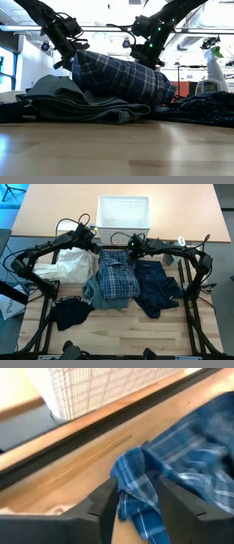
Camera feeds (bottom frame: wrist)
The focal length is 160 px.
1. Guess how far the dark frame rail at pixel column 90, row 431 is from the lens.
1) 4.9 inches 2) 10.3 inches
2) 10.3 inches
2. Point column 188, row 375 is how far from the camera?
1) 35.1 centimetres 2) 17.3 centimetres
1) 35.1 centimetres
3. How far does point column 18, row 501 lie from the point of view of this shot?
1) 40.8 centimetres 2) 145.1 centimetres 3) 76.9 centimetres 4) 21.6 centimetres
4) 21.6 centimetres
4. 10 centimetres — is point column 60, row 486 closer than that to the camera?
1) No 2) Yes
1) No
